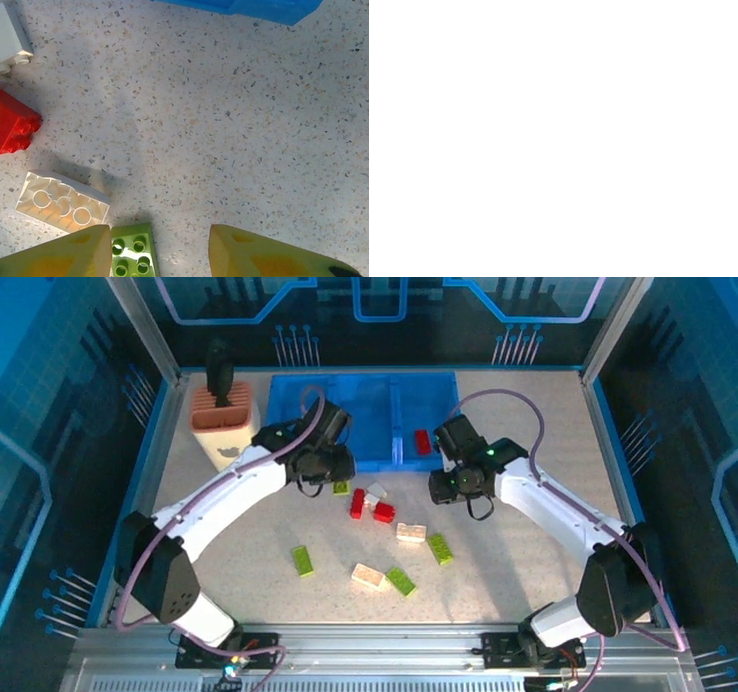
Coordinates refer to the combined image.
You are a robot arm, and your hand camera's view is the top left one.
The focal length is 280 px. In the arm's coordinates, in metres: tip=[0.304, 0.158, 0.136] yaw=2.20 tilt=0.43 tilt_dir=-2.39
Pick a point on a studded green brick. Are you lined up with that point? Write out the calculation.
Studded green brick: pixel (134, 270)
Where the gripper would land: (167, 173)
Gap right in the image ≈ -0.024 m
Gap up in the image ≈ -0.068 m
Image right, in the arm's axes = (cos(yaw), sin(yaw)) = (cos(2.20), sin(2.20)) = (-0.589, 0.808)
Image up, in the arm's axes = (-sin(yaw), cos(yaw)) = (-0.808, -0.589)
Move = gap right · image right + gap up · image up = -0.024 · (-0.589, 0.808) + (-0.068) · (-0.808, -0.589) = (0.069, 0.021) m
Goal = tip + move = (0.304, 0.158) + (0.069, 0.021) = (0.373, 0.179) m
Distance to move = √(0.069² + 0.021²) = 0.072 m
Lined up (within 0.02 m)? 0.072 ≥ 0.02, so no
